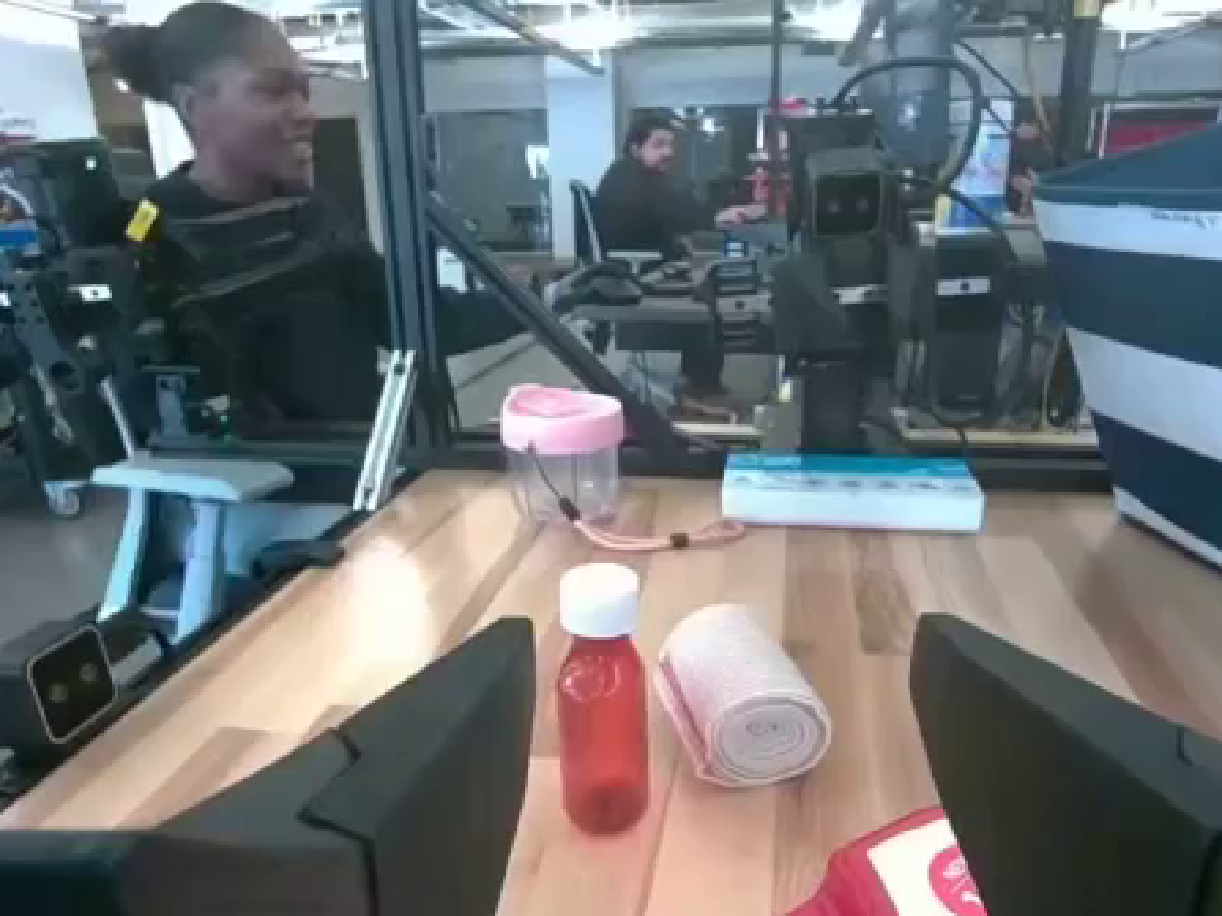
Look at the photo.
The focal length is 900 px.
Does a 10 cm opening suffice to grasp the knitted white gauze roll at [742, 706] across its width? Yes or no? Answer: yes
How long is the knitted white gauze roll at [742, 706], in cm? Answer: 8 cm
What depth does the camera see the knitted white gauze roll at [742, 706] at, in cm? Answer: 37 cm
